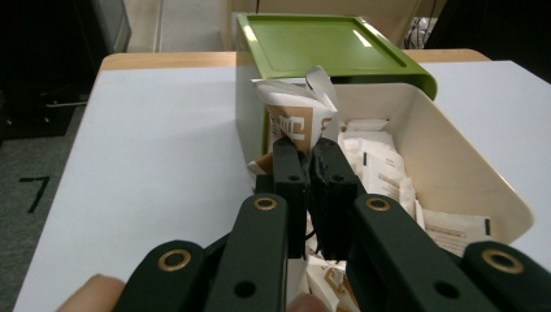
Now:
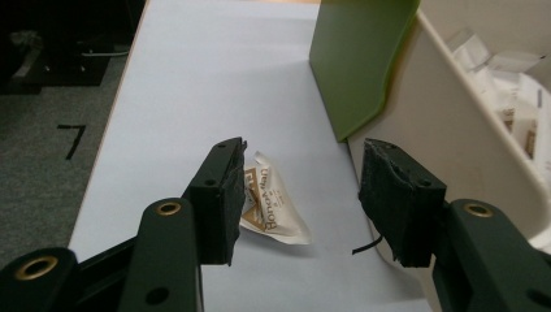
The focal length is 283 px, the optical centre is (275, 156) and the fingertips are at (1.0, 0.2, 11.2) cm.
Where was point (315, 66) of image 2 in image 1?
[238, 126]
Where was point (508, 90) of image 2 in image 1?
[353, 149]
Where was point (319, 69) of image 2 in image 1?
[240, 129]
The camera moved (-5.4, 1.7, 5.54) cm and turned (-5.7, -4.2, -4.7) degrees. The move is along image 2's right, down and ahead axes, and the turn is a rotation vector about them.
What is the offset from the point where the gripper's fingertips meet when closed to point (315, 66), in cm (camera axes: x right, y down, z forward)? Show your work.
In image 1: (238, 126)
Lens distortion: small
With the camera's turn undone = (238, 126) rotated by (5.7, 4.2, 4.7) degrees = (262, 95)
Shift in x = 262 − 315 = -53 px
Pixels from centre = 262 − 275 = -13 px
Depth = (focal length × move right − pixels from centre × move ahead) / shift = (283 × (-5.4) − (-13) × 5.54) / (-53) = (-1528.2 − (-72.02)) / (-53) = -1456.18 / (-53) = 27.5 cm
Right of the camera = (x − centre x) × depth / focal length = (315 − 275) × 27.5 / 283 = 3.9 cm
Down from the camera = (y − centre y) × depth / focal length = (66 − 156) × 27.5 / 283 = -8.7 cm
Offset = (right, down, depth) − fingertips = (3.9, -8.7, 27.5) − (1.0, 0.2, 11.2) = (2.9, -8.9, 16.3) cm
Between the fingers? no
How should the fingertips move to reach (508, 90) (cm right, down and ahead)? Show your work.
In image 1: (353, 149)
Lens distortion: small
With the camera's turn undone = (353, 149) rotated by (5.7, 4.2, 4.7) degrees = (378, 128)
Shift in x = 378 − 508 = -130 px
Pixels from centre = 378 − 275 = 103 px
Depth = (focal length × move right − pixels from centre × move ahead) / shift = (283 × (-5.4) − 103 × 5.54) / (-130) = (-1528.2 − 570.62) / (-130) = -2098.82 / (-130) = 16.1 cm
Right of the camera ≈ 13.4 cm
Down from the camera ≈ -3.8 cm
Offset = (right, down, depth) − fingertips = (13.4, -3.8, 16.1) − (1.0, 0.2, 11.2) = (12.4, -4.0, 4.9) cm
Between the fingers? no
